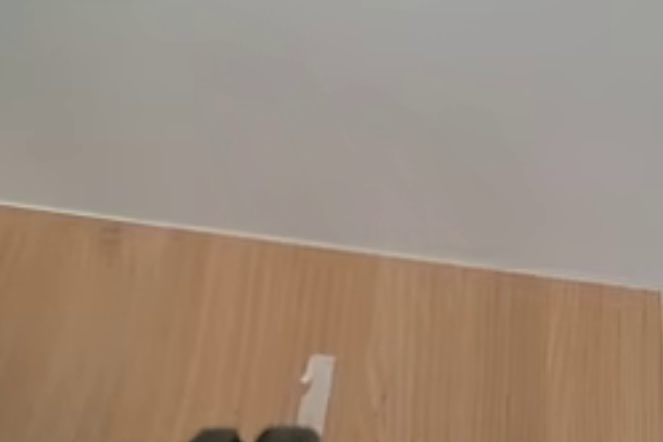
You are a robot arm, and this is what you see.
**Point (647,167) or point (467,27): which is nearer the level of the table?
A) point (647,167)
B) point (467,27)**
A)

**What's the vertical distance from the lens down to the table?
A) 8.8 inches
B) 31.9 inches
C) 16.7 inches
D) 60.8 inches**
C)

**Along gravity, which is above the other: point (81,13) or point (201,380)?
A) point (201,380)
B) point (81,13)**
B)

